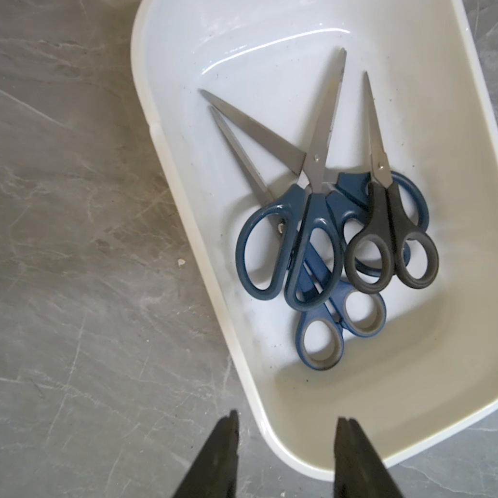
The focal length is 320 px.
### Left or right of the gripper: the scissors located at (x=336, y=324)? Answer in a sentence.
Relative to the gripper, the scissors located at (x=336, y=324) is on the right.

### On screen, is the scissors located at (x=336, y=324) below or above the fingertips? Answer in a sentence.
In the image, the scissors located at (x=336, y=324) is above the fingertips.

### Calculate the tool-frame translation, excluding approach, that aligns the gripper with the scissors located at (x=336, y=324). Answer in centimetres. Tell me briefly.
It's 3.6 centimetres right and 4.9 centimetres down.

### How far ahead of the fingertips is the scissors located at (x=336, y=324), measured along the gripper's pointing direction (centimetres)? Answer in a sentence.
The approach depth from the fingertips to the scissors located at (x=336, y=324) is about 11.1 centimetres.

